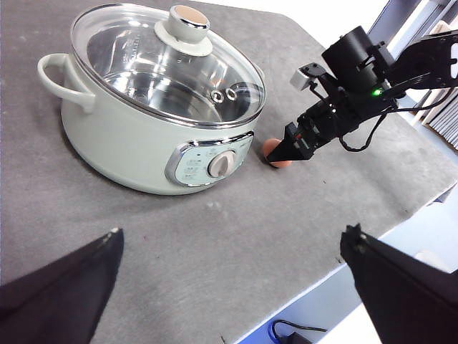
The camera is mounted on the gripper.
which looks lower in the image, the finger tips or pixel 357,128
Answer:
The finger tips.
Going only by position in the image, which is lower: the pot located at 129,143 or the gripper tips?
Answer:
The gripper tips.
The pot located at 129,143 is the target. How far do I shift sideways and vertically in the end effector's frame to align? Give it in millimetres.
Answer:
111 mm left and 21 mm down.
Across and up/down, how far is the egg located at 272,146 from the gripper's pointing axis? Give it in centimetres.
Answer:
6.5 cm right and 8.0 cm down.
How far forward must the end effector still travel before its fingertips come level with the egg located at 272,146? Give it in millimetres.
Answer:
About 416 mm.
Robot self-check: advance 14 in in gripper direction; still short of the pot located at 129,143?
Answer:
No.
